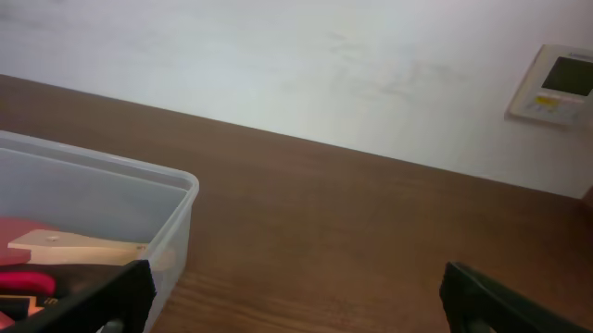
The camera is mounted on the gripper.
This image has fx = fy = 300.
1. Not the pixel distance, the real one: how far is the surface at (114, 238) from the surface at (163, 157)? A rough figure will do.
Approximately 187 millimetres.
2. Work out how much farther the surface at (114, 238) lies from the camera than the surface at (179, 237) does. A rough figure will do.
Approximately 64 millimetres.
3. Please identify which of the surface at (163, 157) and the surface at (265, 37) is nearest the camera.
The surface at (163, 157).
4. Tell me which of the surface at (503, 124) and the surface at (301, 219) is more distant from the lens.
The surface at (503, 124).
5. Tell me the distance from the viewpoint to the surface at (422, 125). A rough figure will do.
Approximately 586 millimetres.
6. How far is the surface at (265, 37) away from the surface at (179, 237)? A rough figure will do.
Approximately 423 millimetres.
